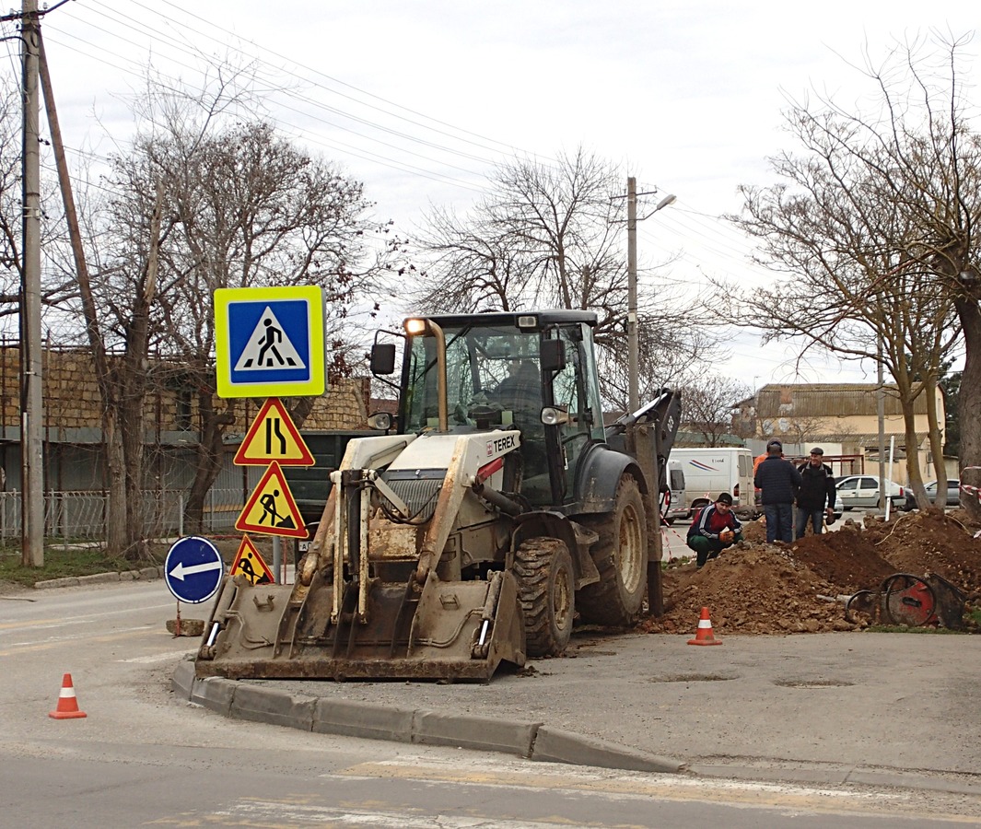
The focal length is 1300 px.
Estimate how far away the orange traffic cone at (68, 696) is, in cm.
904.7
